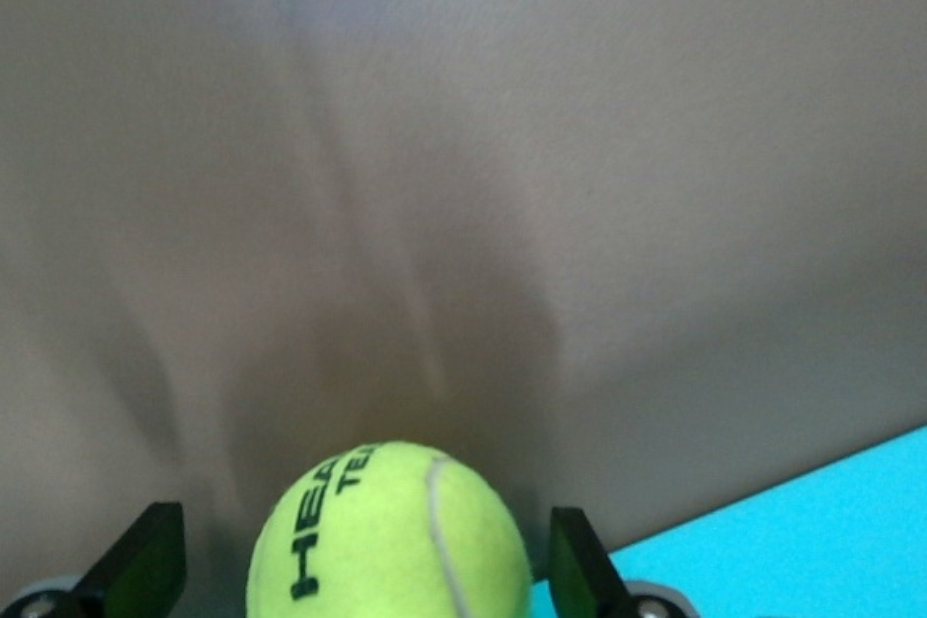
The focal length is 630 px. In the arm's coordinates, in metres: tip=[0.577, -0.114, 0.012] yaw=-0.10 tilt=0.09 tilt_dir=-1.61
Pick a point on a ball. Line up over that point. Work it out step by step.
Ball: pixel (390, 562)
Going straight down, the gripper lands at: (373, 521)
Gap right in the image: about 0.006 m
Gap up in the image: about 0.015 m, ignoring height (the point only appears below the landing spot because of the viewpoint)
Image right, in the arm's axes = (cos(yaw), sin(yaw)) = (cos(-0.10), sin(-0.10)) = (0.995, -0.100)
Image up, in the arm's axes = (-sin(yaw), cos(yaw)) = (0.100, 0.995)
Move = gap right * image right + gap up * image up = 0.006 * (0.995, -0.100) + 0.015 * (0.100, 0.995) = (0.007, 0.014) m
Target = tip + move = (0.577, -0.114) + (0.007, 0.014) = (0.584, -0.100) m
Distance to move = sqrt(0.007^2 + 0.014^2) = 0.016 m
Already lined up (within 0.02 m)? 0.016 < 0.02, so yes
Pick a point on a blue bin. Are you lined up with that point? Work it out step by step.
Blue bin: pixel (798, 551)
Going straight down, the gripper lands at: (373, 521)
Gap right in the image: about 0.113 m
Gap up in the image: about -0.010 m
Image right, in the arm's axes = (cos(yaw), sin(yaw)) = (cos(-0.10), sin(-0.10)) = (0.995, -0.100)
Image up, in the arm's axes = (-sin(yaw), cos(yaw)) = (0.100, 0.995)
Move = gap right * image right + gap up * image up = 0.113 * (0.995, -0.100) + (-0.010) * (0.100, 0.995) = (0.111, -0.021) m
Target = tip + move = (0.577, -0.114) + (0.111, -0.021) = (0.688, -0.135) m
Distance to move = sqrt(0.111^2 + (-0.021)^2) = 0.113 m
Lined up (within 0.02 m)? 0.113 >= 0.02, so no
